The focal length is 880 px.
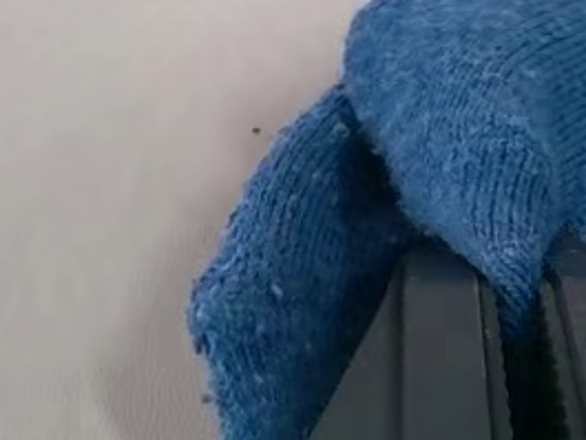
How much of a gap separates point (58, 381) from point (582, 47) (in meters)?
0.08

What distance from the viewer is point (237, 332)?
90 millimetres

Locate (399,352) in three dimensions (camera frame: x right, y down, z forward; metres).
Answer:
(0.009, 0.011, 0.072)

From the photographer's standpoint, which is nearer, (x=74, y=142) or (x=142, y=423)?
(x=142, y=423)

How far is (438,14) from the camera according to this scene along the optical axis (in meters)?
0.11

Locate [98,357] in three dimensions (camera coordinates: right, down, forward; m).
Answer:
(-0.022, 0.016, 0.105)

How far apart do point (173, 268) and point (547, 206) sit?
0.158ft

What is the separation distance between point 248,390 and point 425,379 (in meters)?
0.03

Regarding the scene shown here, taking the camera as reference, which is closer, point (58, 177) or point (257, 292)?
point (257, 292)

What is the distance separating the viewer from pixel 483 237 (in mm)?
82

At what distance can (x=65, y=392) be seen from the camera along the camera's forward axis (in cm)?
10.3

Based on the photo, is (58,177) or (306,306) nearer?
(306,306)

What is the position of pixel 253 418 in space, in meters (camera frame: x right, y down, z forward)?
(-0.004, 0.020, 0.089)

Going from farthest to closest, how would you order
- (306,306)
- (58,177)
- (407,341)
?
(58,177) → (306,306) → (407,341)

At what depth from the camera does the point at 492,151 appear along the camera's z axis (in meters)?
0.09

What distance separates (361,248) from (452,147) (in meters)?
0.02

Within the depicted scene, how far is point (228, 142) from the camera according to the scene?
0.13 metres

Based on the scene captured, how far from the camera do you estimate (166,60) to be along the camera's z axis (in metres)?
0.14

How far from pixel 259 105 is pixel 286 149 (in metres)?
0.03

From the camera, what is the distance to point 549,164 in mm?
92

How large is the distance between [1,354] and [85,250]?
1.6 centimetres

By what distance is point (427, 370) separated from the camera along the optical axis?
0.07 m

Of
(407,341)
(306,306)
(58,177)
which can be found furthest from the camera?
(58,177)
